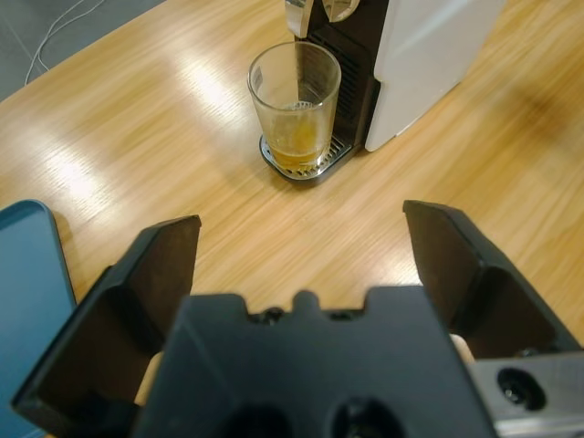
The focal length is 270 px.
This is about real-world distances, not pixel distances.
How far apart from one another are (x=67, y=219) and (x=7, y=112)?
0.710 ft

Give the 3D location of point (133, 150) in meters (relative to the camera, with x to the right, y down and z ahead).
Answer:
(-0.196, -0.103, 0.322)

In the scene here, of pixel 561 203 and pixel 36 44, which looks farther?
pixel 36 44

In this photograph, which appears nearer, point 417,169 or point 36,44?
point 417,169

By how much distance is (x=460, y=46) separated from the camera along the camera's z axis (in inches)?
9.84

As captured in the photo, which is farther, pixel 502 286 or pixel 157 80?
pixel 157 80

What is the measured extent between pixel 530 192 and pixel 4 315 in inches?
21.78

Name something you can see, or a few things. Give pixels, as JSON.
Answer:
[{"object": "tumbler", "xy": [295, 107]}]

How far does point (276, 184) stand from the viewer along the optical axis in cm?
29.8

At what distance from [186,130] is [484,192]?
34.4 centimetres

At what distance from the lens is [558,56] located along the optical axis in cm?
34.5

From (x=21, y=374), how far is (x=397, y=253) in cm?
37.4

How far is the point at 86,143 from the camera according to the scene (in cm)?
32.8

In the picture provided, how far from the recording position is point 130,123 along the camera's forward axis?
0.34 metres

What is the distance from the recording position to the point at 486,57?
1.139 feet

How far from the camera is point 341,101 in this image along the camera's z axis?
24.8cm

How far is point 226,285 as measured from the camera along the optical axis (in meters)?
0.26

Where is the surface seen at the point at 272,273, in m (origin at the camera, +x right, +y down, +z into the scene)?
(-0.025, 0.036, 0.265)
